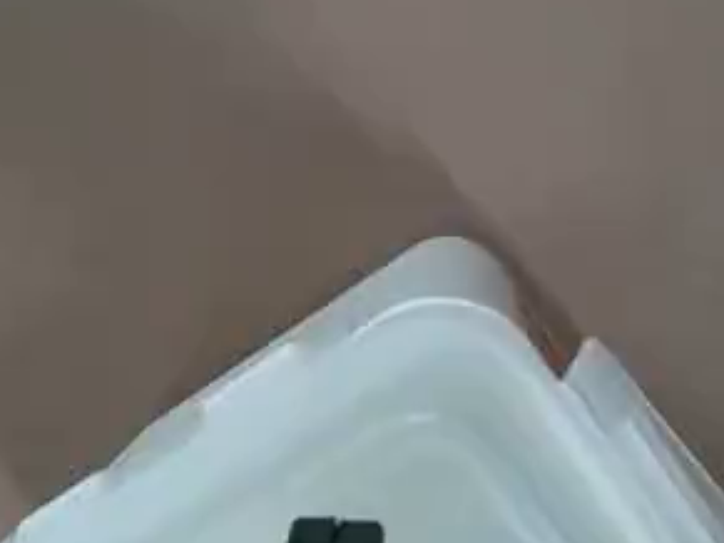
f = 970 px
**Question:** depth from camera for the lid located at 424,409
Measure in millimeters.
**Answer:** Estimated at 166 millimeters.

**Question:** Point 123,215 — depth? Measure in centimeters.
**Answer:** Roughly 29.4 centimeters.

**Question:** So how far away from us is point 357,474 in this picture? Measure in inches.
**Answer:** It's roughly 6.5 inches from the lens.

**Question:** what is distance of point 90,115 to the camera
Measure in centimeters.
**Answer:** About 28.8 centimeters from the camera.

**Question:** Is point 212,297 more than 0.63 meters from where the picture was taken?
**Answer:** No

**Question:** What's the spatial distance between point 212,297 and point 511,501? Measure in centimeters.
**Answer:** approx 15.3 centimeters

